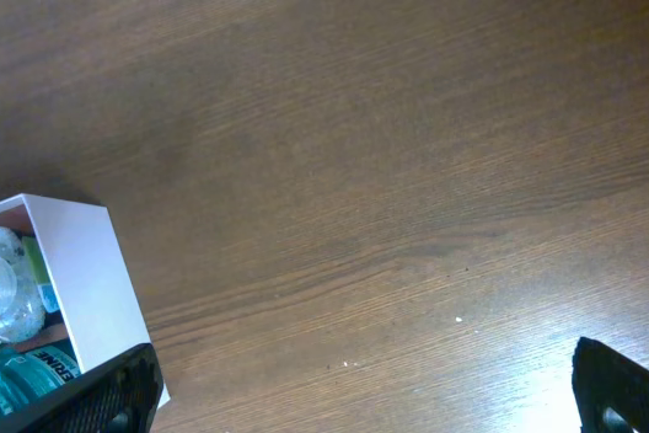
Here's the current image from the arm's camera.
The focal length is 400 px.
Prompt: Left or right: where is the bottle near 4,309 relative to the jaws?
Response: Left

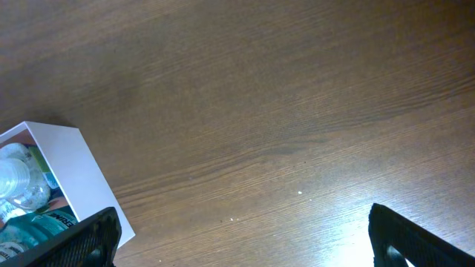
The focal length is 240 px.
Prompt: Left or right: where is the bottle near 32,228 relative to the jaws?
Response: Left

